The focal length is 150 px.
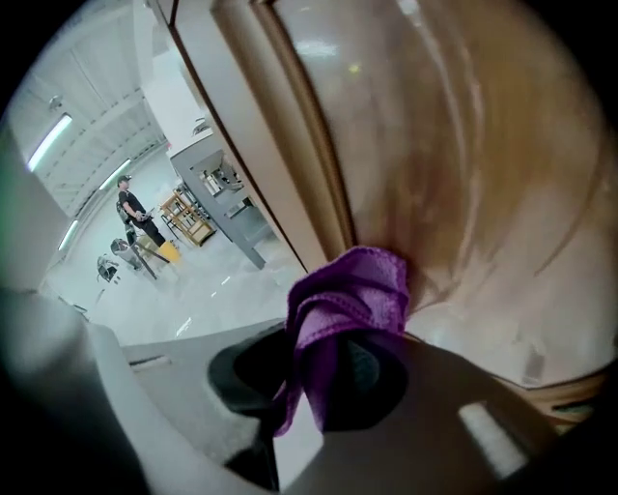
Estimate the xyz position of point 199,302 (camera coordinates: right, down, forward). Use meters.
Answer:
(-0.933, 0.483, 1.029)

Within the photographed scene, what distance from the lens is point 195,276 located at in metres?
1.301

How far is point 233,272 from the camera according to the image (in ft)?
3.663

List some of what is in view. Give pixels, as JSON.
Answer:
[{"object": "purple cloth", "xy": [349, 296]}, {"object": "sink cabinet", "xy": [454, 163]}]

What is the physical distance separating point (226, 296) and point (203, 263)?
746 millimetres

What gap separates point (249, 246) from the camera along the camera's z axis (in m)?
0.919

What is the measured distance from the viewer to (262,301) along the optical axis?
0.837m

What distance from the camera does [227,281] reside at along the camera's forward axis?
1067mm

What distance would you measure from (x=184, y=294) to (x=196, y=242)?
0.816 m

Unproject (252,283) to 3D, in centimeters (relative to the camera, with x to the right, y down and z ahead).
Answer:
(-38.9, 26.5, 95.5)

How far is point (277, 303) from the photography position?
0.794 m

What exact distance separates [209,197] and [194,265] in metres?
1.274

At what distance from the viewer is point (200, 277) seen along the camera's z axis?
1254 mm

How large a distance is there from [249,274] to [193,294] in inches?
27.38

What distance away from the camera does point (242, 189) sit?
2.564 ft
